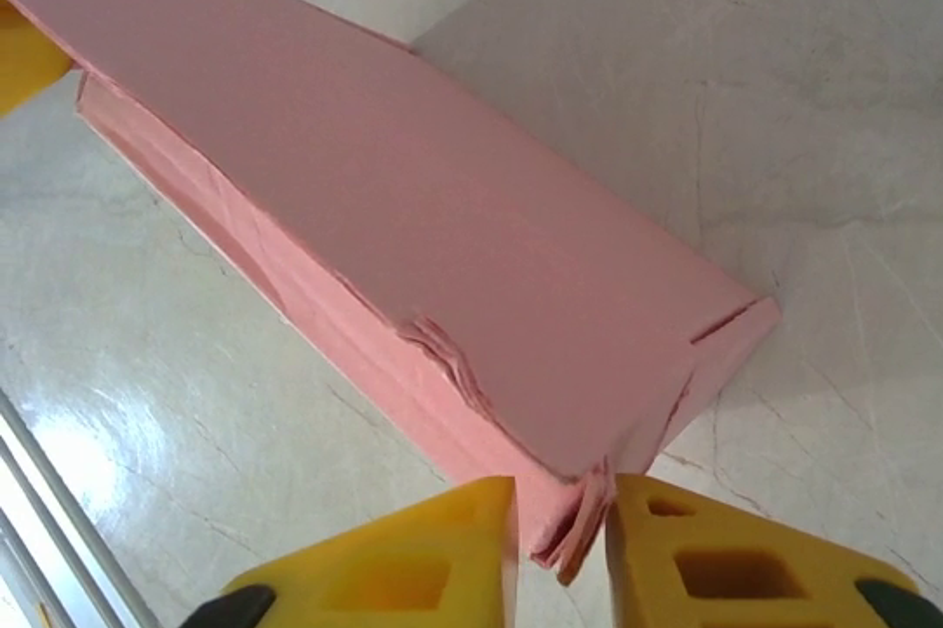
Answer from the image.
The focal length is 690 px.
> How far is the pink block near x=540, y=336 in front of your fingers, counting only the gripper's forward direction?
Approximately 13 mm.
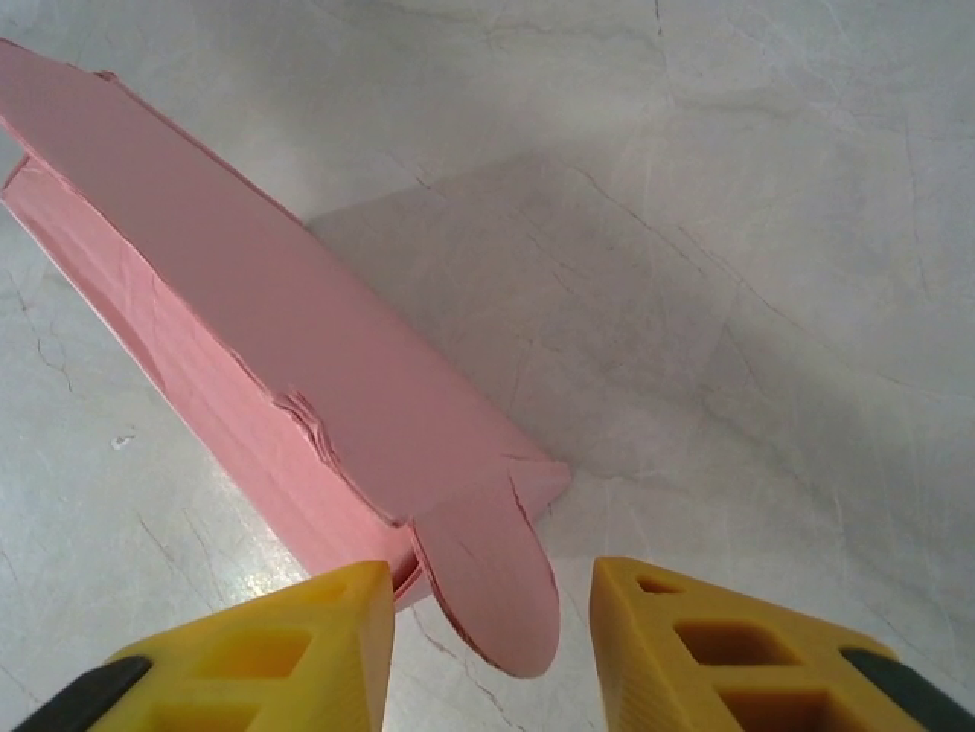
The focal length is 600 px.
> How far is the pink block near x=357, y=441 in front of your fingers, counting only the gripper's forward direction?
Approximately 6 mm.
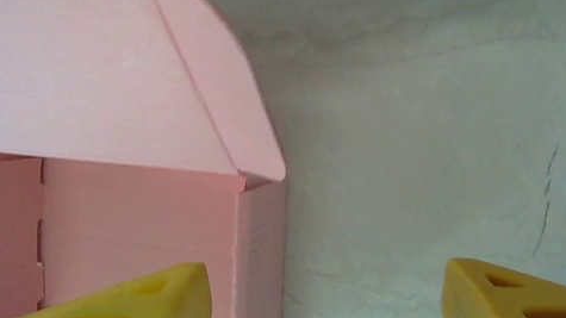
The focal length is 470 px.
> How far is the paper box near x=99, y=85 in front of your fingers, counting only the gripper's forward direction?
Approximately 85 mm.
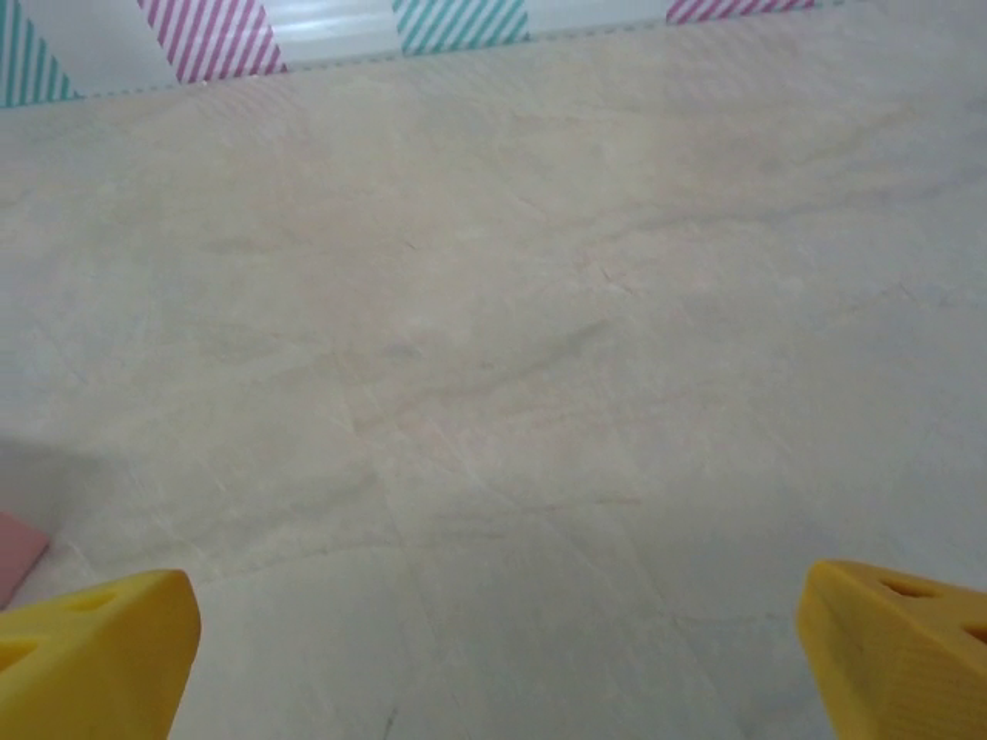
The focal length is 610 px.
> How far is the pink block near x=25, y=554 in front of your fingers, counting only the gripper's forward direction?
Approximately 74 mm.
